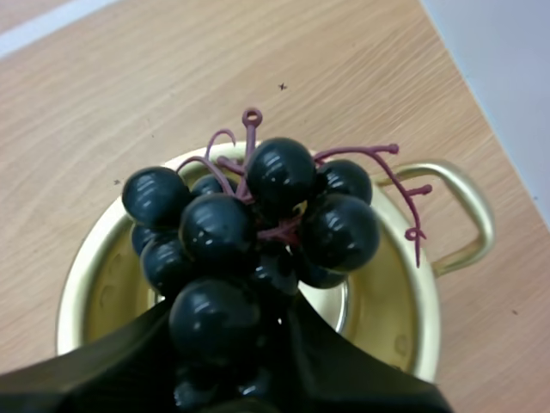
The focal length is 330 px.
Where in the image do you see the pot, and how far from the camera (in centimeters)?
(87, 259), 13.7 centimeters

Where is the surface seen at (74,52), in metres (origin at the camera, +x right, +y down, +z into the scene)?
(-0.128, -0.100, 0.209)

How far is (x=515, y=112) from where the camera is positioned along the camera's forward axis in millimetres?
234

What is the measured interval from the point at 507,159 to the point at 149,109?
0.250 meters

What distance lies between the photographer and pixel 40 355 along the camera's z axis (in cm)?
19.9

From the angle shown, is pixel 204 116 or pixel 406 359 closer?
pixel 406 359

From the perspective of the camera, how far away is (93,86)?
8.23 inches

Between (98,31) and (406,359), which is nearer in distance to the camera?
(406,359)

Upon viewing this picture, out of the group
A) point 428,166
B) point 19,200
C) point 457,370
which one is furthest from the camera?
point 457,370

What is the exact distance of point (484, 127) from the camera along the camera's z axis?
0.776ft

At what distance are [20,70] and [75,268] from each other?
15.1cm

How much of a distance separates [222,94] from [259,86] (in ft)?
0.084

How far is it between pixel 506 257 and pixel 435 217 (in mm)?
61

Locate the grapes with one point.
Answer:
[259, 216]

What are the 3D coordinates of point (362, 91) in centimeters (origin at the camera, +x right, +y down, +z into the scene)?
(5.8, -8.1, 22.7)

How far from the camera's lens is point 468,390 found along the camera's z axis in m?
0.227

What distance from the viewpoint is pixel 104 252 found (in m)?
0.140

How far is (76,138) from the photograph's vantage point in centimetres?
20.6

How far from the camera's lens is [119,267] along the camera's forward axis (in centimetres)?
15.1
